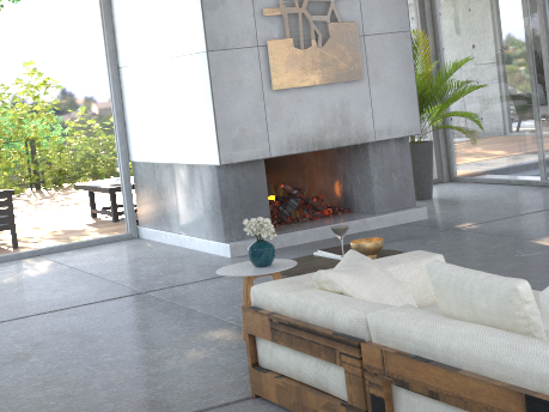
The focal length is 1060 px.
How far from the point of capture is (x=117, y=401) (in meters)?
5.09

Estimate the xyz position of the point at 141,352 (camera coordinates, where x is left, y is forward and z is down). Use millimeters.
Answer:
(742, 5978, 812)

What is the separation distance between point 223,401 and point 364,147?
5022 millimetres

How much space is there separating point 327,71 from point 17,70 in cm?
306

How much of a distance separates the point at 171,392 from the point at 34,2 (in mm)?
5959

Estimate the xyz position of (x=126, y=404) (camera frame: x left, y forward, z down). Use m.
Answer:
(0.70, 5.04, 0.92)

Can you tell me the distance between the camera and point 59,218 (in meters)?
10.3

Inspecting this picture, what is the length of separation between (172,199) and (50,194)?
1315mm

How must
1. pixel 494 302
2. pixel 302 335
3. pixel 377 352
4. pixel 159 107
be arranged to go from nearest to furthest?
pixel 494 302, pixel 377 352, pixel 302 335, pixel 159 107

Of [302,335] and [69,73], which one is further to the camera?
[69,73]

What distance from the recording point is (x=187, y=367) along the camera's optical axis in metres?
5.57

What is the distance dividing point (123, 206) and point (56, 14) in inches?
79.2

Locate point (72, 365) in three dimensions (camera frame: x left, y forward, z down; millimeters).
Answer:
(1107, 5856, 869)

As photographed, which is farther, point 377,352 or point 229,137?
point 229,137

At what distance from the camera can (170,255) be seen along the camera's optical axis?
9282 millimetres

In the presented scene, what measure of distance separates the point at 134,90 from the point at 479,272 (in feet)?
22.5

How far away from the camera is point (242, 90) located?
8.79 m

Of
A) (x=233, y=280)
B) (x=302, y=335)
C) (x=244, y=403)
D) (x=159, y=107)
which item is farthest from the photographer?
(x=159, y=107)

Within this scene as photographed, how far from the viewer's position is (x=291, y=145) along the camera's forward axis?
29.6 feet

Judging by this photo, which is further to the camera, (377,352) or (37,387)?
(37,387)

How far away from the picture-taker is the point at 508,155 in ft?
37.6

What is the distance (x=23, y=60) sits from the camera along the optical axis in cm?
1005

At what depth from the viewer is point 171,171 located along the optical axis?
9.72 metres
